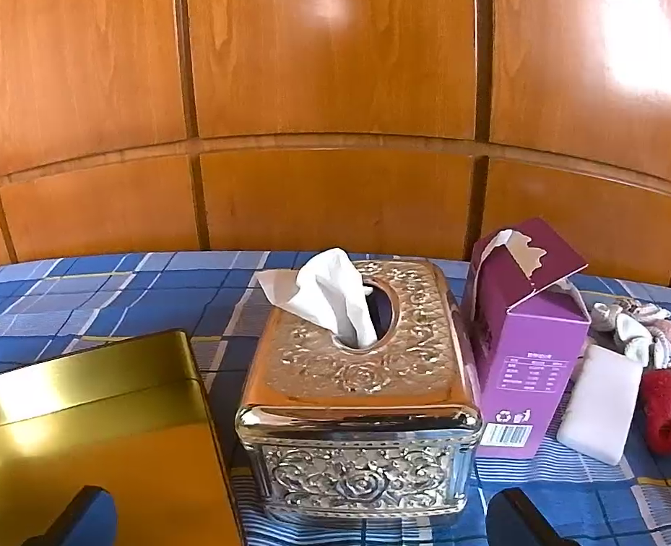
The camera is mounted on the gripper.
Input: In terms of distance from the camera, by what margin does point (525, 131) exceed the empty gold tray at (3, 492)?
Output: 31.2 centimeters
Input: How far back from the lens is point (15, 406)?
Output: 30.1 centimeters
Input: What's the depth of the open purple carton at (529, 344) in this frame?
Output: 24.5 centimeters
